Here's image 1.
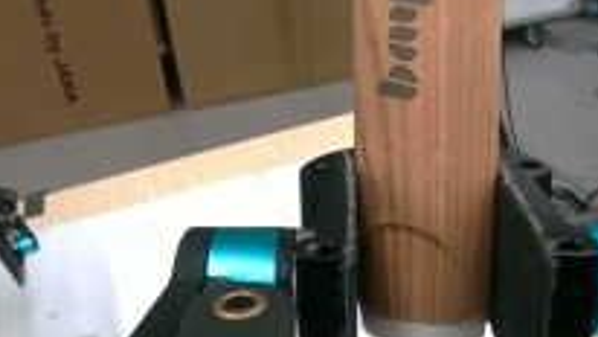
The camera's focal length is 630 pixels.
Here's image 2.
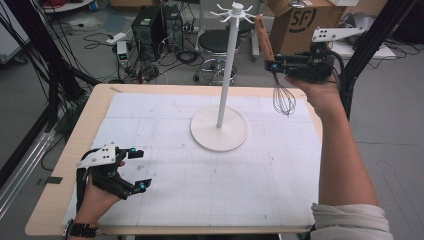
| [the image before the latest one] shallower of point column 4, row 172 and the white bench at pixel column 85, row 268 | The white bench at pixel column 85, row 268. |
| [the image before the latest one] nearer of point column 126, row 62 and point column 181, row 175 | Point column 181, row 175. |
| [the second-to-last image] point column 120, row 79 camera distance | 2.12 meters. |
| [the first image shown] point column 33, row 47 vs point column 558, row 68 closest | Point column 33, row 47. |
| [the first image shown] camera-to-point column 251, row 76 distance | 2.25 meters. |
